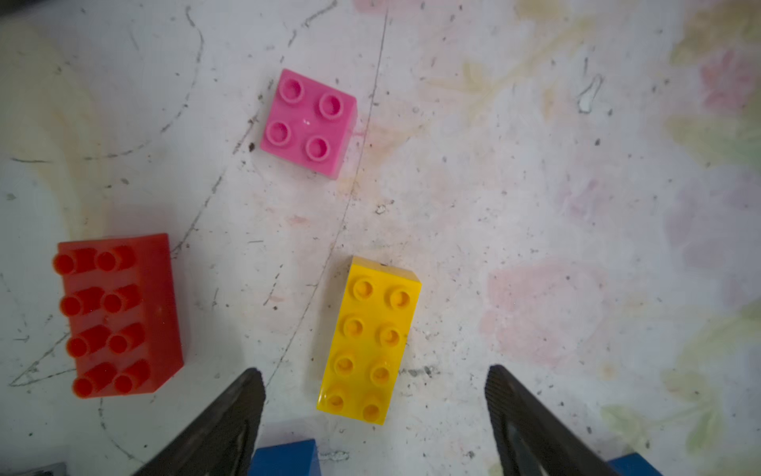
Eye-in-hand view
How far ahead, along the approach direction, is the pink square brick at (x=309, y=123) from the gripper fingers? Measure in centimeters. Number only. 5.3
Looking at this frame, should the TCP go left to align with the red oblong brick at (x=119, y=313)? Yes
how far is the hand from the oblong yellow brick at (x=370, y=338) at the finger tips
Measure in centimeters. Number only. 2.3
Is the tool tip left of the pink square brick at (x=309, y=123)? No
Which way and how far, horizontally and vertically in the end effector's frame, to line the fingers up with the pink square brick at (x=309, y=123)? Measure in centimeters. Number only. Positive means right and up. [-2.7, 7.6]
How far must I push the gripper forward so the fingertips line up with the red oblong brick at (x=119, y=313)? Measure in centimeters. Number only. 2.1
